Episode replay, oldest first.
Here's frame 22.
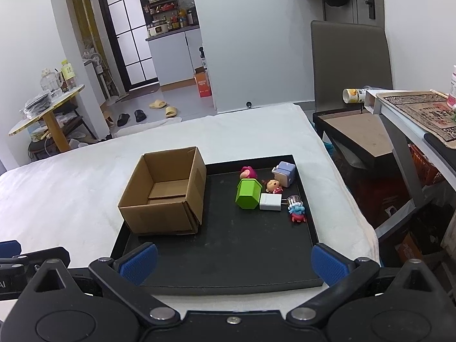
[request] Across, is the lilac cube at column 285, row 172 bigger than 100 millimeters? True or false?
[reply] false
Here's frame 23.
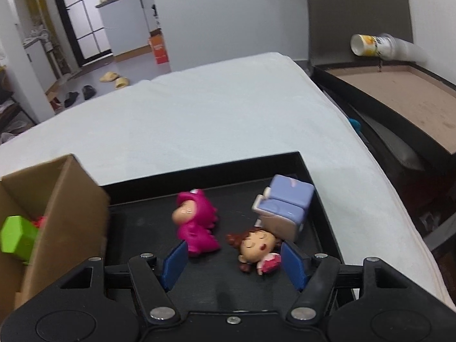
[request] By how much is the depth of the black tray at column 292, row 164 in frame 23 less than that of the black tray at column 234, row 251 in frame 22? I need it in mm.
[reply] 184
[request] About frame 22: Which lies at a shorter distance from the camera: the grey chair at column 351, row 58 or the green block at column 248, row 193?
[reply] green block
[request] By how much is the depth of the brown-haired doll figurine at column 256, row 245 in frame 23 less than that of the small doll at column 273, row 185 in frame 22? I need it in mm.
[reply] 330
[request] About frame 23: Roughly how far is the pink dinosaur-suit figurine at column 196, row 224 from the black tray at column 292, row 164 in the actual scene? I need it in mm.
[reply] 119
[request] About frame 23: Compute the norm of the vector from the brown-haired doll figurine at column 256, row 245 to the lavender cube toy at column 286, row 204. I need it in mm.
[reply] 41
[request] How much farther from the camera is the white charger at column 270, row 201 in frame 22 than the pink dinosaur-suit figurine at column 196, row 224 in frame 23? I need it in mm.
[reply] 283
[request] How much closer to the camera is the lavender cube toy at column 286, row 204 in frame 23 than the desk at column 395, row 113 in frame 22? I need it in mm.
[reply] 125
